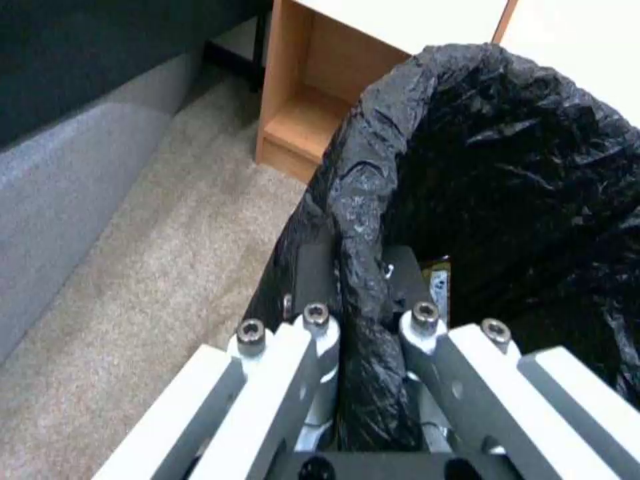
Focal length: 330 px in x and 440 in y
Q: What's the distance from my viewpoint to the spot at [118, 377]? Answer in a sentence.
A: The distance from the camera to the spot at [118, 377] is 15.8 inches.
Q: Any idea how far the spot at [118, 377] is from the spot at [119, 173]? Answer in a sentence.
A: As the crow flies, the spot at [118, 377] to the spot at [119, 173] is 10.2 inches.
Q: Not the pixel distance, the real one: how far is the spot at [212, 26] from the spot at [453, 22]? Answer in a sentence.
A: The Euclidean distance from the spot at [212, 26] to the spot at [453, 22] measures 17.7 inches.
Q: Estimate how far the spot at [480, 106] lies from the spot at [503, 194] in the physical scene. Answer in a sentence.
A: The direct distance between the spot at [503, 194] and the spot at [480, 106] works out to 2.4 inches.
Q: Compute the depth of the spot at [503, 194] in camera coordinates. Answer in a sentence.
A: Measured from the camera, the spot at [503, 194] is 8.7 inches away.
